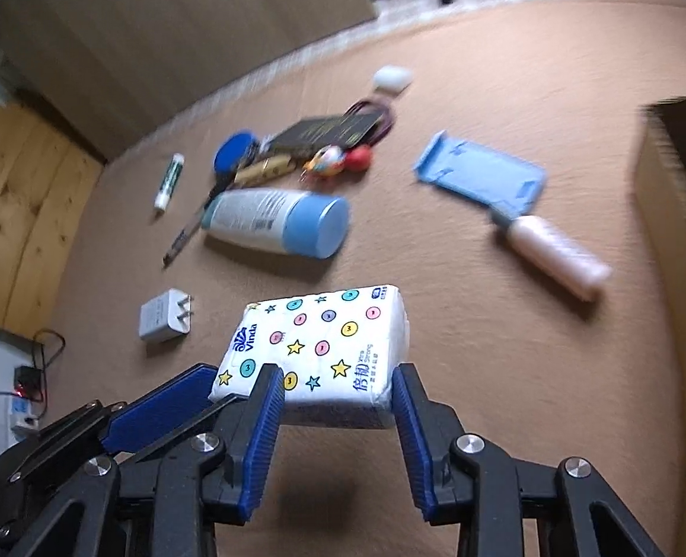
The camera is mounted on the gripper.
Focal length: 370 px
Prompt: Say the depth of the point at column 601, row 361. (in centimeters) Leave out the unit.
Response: 14

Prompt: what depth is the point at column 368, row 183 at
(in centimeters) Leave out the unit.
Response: 25

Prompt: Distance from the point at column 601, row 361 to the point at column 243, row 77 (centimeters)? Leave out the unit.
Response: 49

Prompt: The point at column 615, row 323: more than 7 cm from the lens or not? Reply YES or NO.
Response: YES

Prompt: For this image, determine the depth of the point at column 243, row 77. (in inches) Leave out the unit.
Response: 17

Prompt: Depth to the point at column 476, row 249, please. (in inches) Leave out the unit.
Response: 8

